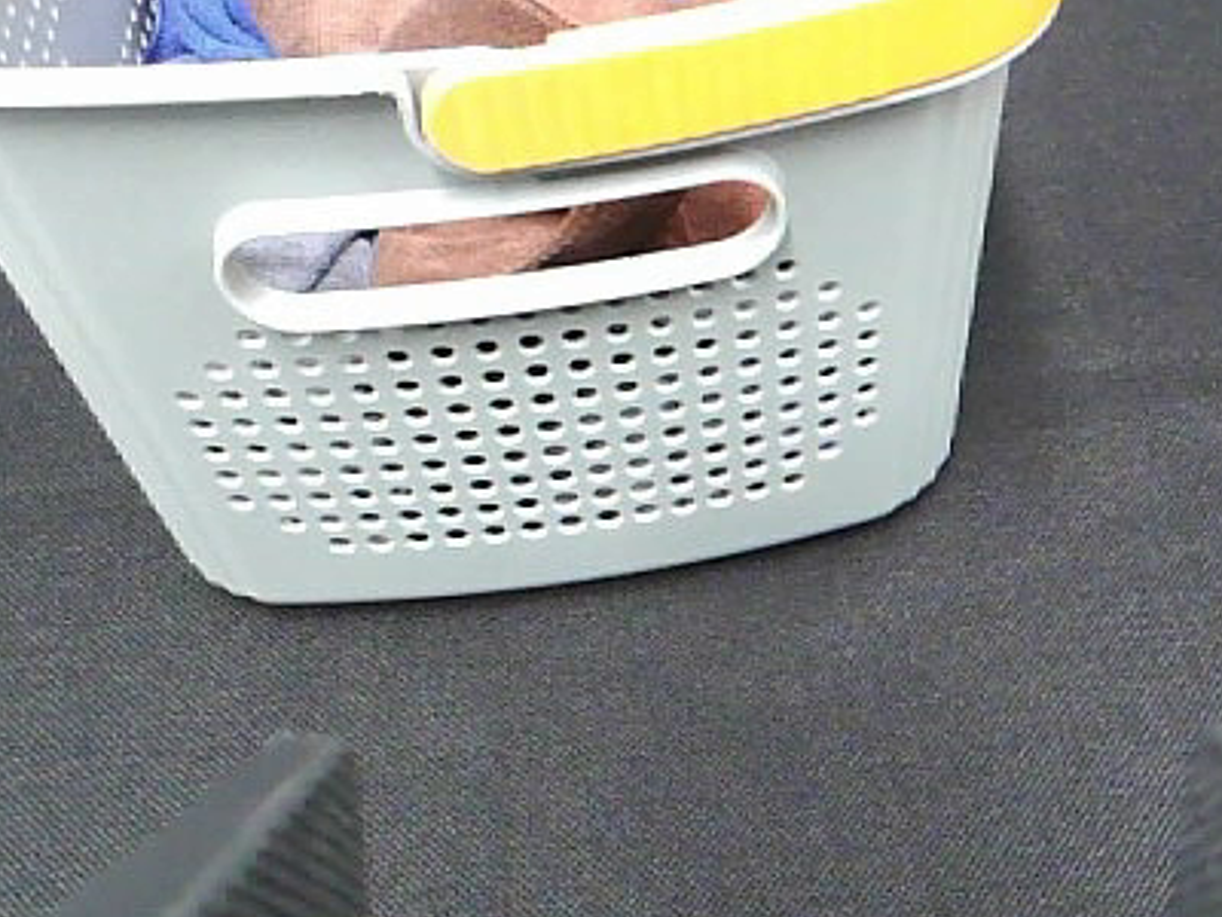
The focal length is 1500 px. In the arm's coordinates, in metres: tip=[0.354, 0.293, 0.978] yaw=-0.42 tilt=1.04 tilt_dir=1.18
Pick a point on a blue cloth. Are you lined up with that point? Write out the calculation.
Blue cloth: at (206, 7)
Spot straight below the gripper: below the picture
Gap right in the picture ≈ -0.183 m
Gap up in the picture ≈ 0.364 m
Picture right, in the arm's axes = (cos(yaw), sin(yaw)) = (cos(-0.42), sin(-0.42)) = (0.913, -0.408)
Picture up, in the arm's axes = (-sin(yaw), cos(yaw)) = (0.408, 0.913)
Move = gap right * picture right + gap up * picture up = -0.183 * (0.913, -0.408) + 0.364 * (0.408, 0.913) = (-0.019, 0.407) m
New position = tip + move = (0.354, 0.293) + (-0.019, 0.407) = (0.335, 0.700) m
Distance to move = sqrt((-0.019)^2 + 0.407^2) = 0.407 m
Lined up (within 0.02 m)? 0.407 >= 0.02, so no
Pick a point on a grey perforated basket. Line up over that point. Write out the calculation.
Grey perforated basket: at (560, 389)
Spot straight below the gripper: below the picture
Gap right in the picture ≈ -0.053 m
Gap up in the picture ≈ 0.187 m
Picture right, in the arm's axes = (cos(yaw), sin(yaw)) = (cos(-0.42), sin(-0.42)) = (0.913, -0.408)
Picture up, in the arm's axes = (-sin(yaw), cos(yaw)) = (0.408, 0.913)
Move = gap right * picture right + gap up * picture up = -0.053 * (0.913, -0.408) + 0.187 * (0.408, 0.913) = (0.028, 0.192) m
New position = tip + move = (0.354, 0.293) + (0.028, 0.192) = (0.382, 0.485) m
Distance to move = sqrt(0.028^2 + 0.192^2) = 0.194 m
Already lined up (within 0.02 m)? 0.194 >= 0.02, so no
